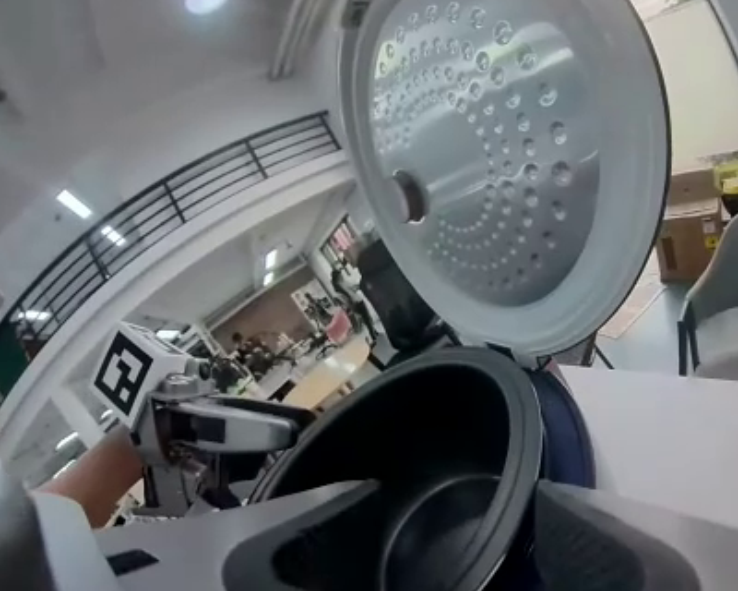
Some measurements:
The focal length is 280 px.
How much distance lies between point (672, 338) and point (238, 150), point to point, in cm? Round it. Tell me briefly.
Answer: Roughly 638 cm.
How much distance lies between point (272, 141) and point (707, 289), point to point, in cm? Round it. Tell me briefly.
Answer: Roughly 617 cm.
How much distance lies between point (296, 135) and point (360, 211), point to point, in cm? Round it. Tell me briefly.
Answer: Roughly 204 cm.
